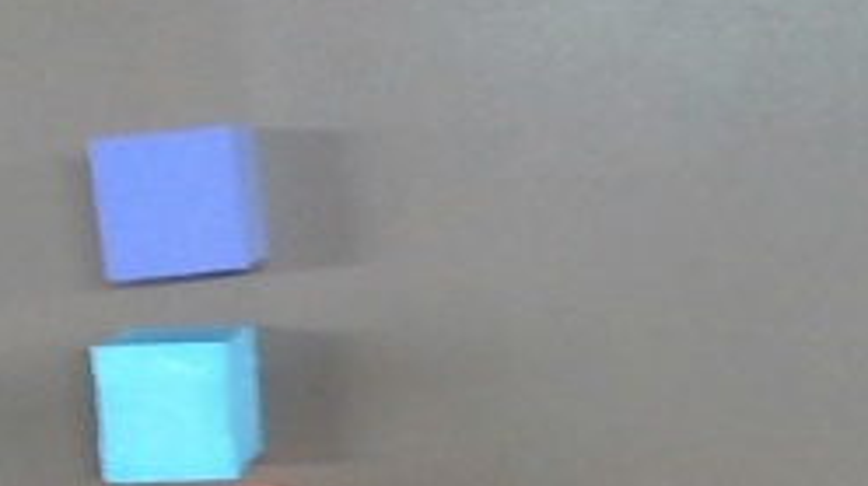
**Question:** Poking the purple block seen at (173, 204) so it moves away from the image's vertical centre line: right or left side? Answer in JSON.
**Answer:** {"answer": "right"}

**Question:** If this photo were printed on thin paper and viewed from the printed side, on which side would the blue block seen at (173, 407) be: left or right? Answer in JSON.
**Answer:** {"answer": "left"}

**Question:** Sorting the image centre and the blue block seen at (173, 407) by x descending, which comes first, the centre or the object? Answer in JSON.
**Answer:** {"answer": "the centre"}

